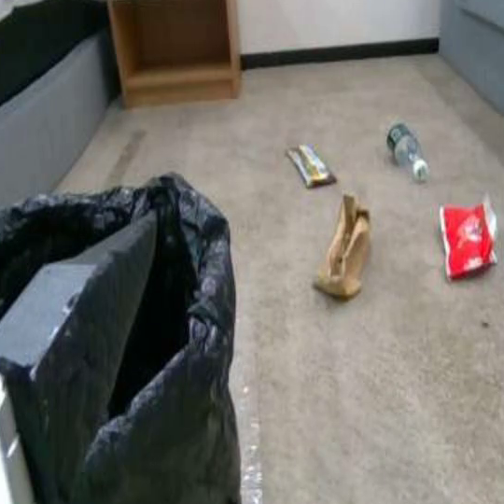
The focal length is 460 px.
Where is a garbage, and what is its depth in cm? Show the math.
Position in the image: (338, 279)
Edges: (334, 296), (363, 207)
Span in pixels = √((363 - 334)² + (296 - 207)²) = 94 px
Real span ≈ 15.7 cm
Distance from the camera = focal length × real span / span in pixels = 460 × 15.7 / 94 = 76.8 cm
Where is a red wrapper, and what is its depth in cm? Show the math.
Position in the image: (469, 228)
Edges: (444, 241), (495, 235)
Span in pixels = √((495 - 444)² + (241 - 235)²) = 51 px
Real span ≈ 8.9 cm
Distance from the camera = focal length × real span / span in pixels = 460 × 8.9 / 51 = 80.3 cm
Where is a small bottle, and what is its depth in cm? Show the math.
Position in the image: (403, 144)
Edges: (393, 125), (421, 181)
Span in pixels = √((421 - 393)² + (181 - 125)²) = 63 px
Real span ≈ 14.3 cm
Distance from the camera = focal length × real span / span in pixels = 460 × 14.3 / 63 = 104.4 cm
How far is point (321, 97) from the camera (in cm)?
155.6
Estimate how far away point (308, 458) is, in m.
0.539
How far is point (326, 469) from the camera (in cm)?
52.7
